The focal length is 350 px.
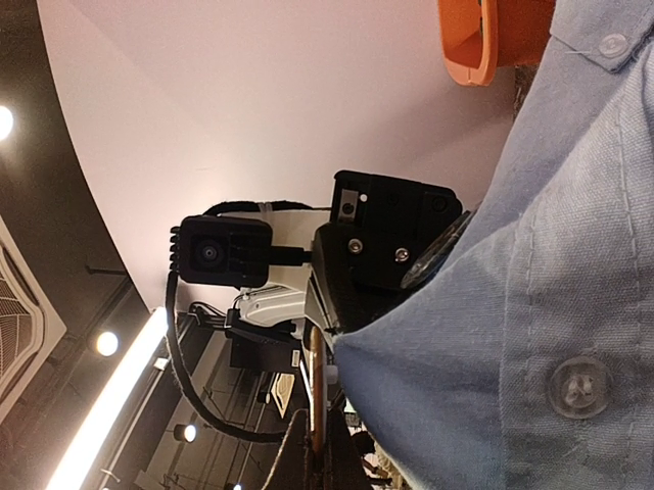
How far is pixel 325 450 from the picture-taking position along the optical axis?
72mm

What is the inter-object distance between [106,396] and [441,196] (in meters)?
0.791

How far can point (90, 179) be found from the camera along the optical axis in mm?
740

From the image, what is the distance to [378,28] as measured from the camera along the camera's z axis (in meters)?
0.469

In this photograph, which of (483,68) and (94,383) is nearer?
(483,68)

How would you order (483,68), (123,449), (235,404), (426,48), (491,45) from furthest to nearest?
(235,404), (123,449), (426,48), (483,68), (491,45)

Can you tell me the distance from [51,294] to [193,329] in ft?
7.359

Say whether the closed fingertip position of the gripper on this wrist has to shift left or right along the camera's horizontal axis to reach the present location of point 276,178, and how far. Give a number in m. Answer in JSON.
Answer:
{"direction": "left", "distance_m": 0.079}

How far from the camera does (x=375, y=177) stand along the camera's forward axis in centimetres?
17.2

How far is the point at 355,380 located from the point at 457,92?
1.773ft

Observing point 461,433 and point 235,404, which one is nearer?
point 461,433

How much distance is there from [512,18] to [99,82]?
741mm

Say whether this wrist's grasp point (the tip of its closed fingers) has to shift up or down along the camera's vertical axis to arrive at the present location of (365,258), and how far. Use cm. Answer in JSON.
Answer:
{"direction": "up", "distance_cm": 4.6}

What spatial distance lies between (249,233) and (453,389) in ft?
0.433

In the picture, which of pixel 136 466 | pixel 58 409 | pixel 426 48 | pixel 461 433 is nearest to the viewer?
pixel 461 433

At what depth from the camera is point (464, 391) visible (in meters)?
0.068

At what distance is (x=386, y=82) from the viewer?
0.517m

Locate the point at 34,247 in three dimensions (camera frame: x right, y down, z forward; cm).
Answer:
(-213.4, 1.3, 204.2)

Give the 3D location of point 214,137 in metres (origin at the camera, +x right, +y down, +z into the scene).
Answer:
(-0.198, -0.208, 0.629)

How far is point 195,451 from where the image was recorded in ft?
12.057

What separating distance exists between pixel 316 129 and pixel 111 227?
0.608 metres

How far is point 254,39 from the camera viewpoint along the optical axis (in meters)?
0.511

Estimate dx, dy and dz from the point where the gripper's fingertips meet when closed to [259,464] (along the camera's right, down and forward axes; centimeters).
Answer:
(-83.5, 308.5, 420.0)

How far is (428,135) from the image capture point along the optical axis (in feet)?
1.813

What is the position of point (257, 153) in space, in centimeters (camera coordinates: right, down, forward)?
(-11.3, -17.3, 63.6)

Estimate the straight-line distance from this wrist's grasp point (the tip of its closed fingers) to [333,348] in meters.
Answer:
0.023

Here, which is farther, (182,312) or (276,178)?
(182,312)
